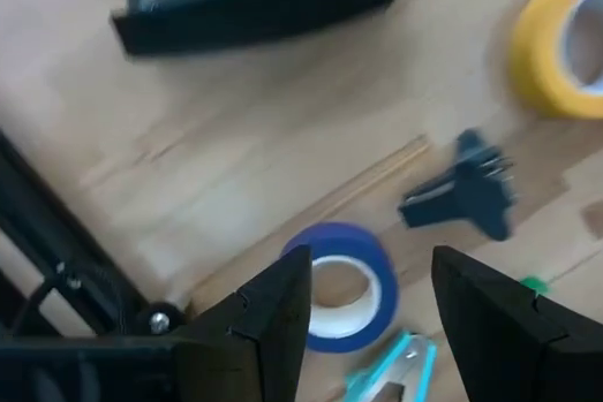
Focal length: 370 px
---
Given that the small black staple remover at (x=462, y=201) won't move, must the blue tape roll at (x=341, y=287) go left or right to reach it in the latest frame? right
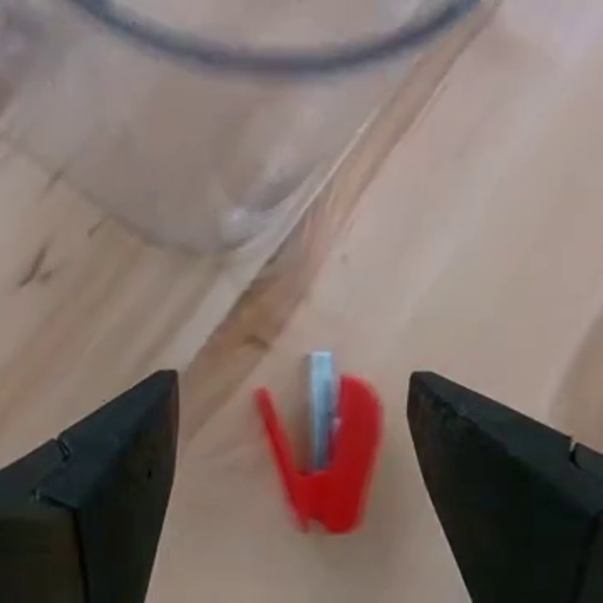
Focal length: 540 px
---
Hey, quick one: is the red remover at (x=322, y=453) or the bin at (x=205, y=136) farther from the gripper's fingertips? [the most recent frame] the bin
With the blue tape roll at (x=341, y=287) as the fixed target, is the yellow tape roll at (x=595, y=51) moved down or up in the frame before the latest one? down
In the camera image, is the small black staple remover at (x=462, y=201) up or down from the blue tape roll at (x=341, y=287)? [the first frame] up
